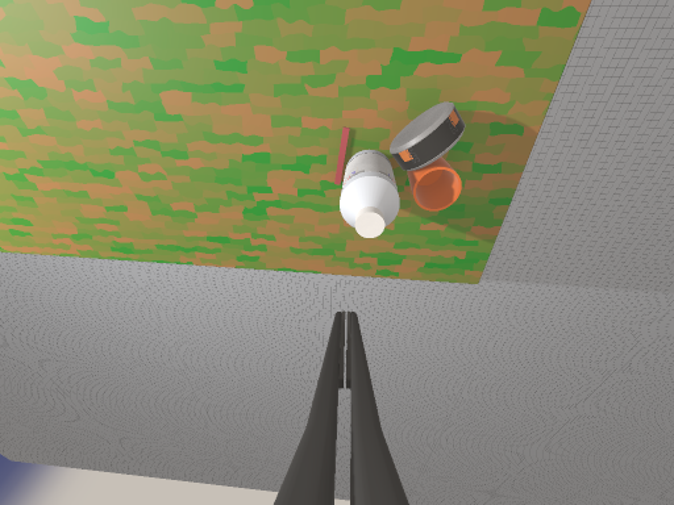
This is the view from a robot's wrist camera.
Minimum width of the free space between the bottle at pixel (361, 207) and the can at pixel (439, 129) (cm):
1.1 cm
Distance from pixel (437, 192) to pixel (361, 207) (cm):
15.0 cm
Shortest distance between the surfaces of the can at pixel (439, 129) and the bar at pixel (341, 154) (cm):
6.1 cm
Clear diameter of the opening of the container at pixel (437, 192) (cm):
5.0 cm
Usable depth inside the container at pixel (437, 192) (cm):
7.5 cm
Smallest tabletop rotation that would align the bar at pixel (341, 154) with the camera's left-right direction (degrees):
81 degrees
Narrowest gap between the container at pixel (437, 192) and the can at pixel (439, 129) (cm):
0.5 cm
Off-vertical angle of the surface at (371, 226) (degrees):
90 degrees
